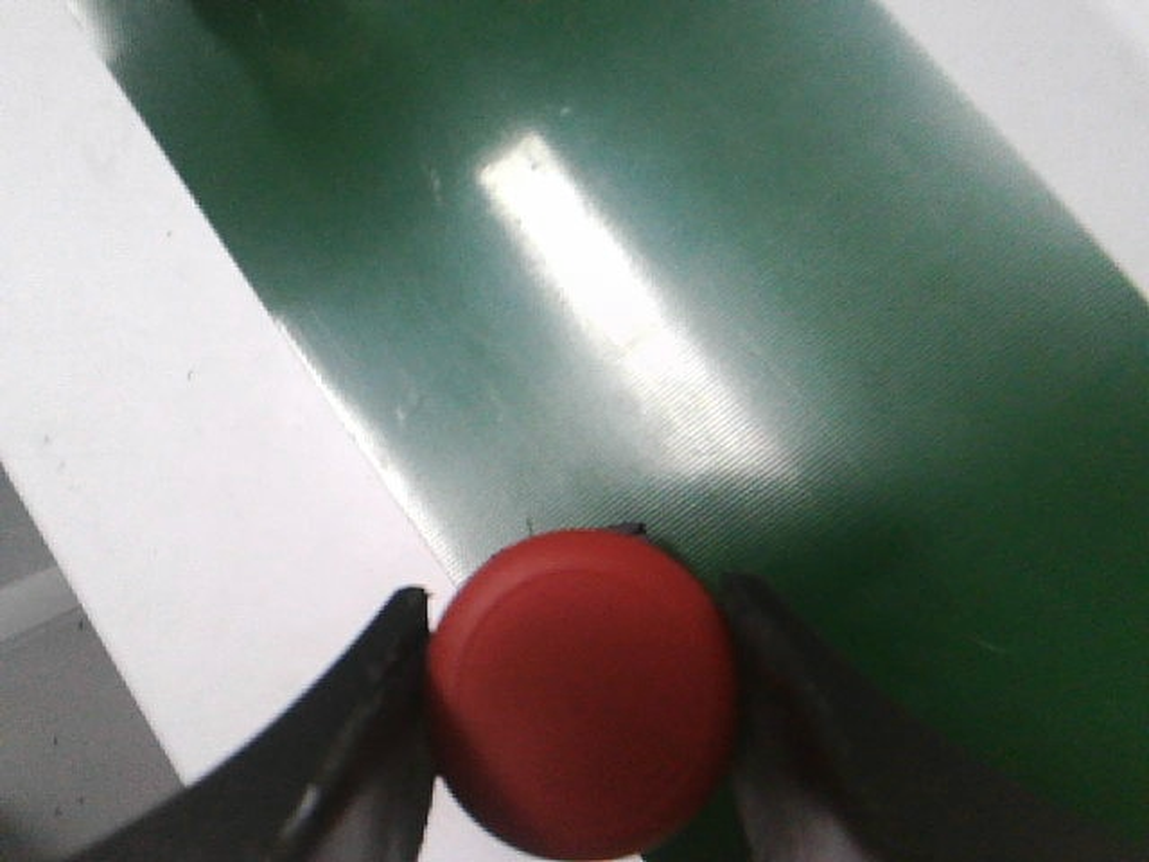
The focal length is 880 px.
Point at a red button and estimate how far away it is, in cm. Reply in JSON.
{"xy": [580, 659], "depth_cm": 9.7}
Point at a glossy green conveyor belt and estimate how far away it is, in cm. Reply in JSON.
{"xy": [701, 270], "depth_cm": 19.8}
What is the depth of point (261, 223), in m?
0.222
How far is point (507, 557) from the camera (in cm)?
10.2
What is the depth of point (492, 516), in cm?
20.1
